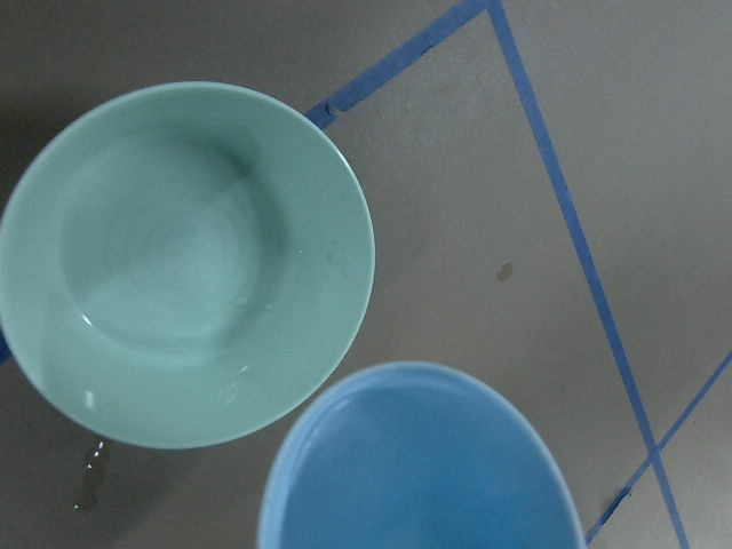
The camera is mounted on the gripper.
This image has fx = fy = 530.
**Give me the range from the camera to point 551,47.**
about 28.5 centimetres

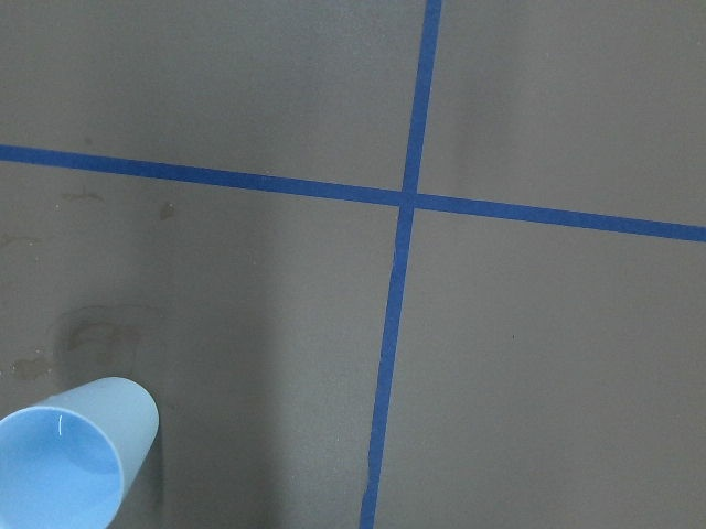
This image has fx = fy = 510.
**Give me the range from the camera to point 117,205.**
about 32.7 centimetres

